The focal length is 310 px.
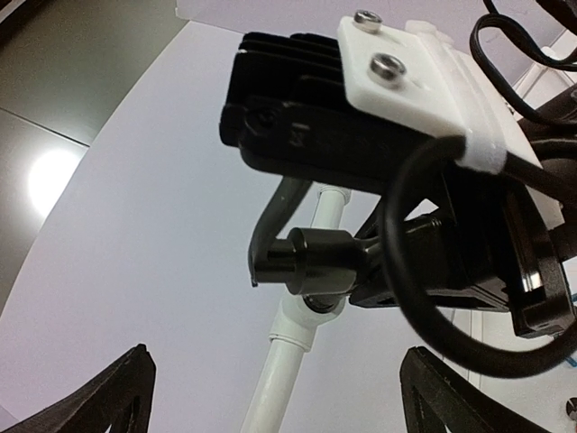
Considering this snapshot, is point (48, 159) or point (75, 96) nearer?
point (48, 159)

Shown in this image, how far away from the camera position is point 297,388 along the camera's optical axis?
50.2 cm

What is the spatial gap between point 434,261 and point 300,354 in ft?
0.46

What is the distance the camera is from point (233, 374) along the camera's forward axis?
49.9cm

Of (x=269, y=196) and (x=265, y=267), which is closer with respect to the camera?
(x=265, y=267)

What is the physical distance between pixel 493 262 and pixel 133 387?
0.11 m

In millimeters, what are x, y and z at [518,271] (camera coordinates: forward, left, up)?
(65, -65, -16)

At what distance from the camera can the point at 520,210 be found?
0.07 metres

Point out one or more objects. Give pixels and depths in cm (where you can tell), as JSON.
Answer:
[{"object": "tap", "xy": [311, 262], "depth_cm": 12.2}, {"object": "curved lever", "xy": [270, 212]}, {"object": "white tee", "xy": [306, 317], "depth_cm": 19.9}]

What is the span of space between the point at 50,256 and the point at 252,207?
1.506ft

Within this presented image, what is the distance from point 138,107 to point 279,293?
0.56 m

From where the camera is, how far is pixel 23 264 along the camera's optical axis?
51.0 centimetres

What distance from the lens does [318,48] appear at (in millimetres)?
67

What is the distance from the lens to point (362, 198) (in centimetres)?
66.1

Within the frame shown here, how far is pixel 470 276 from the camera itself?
8.1 centimetres

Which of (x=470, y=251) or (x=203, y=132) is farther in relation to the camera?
(x=203, y=132)

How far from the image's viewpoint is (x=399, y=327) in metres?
0.57

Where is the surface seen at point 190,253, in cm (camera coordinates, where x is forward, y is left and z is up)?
(57.0, 17.1, -8.1)
